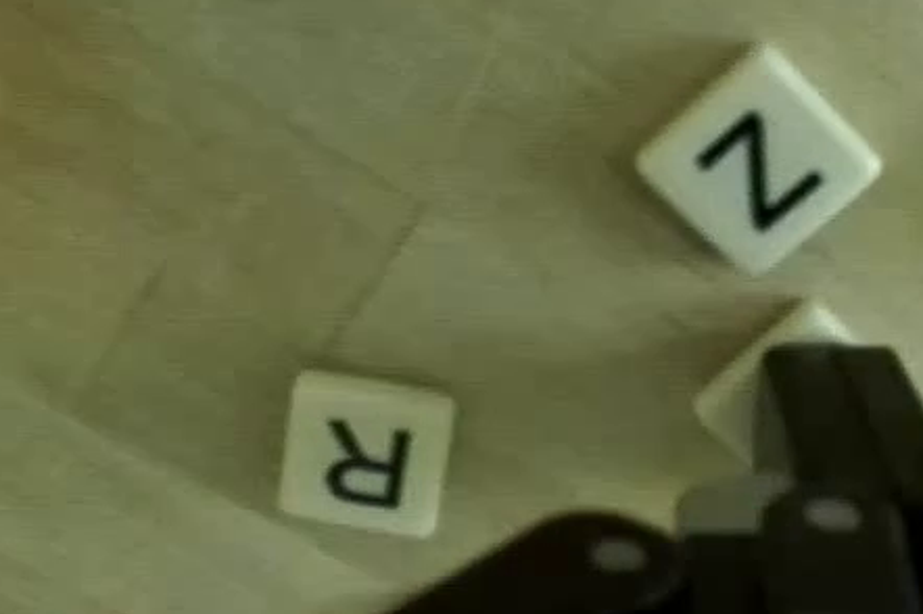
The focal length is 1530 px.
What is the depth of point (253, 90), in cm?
16.2
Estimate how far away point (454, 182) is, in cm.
16.6
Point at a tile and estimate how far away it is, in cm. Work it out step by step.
Pixel: (761, 163)
Endpoints: (694, 225), (826, 100)
Size in the image = √((826 − 694)² + (225 − 100)²) = 182 px
Actual size ≈ 1.9 cm
Distance from the camera = focal length × actual size / size in the image = 1530 × 1.9 / 182 = 16.0 cm
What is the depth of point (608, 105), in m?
0.16
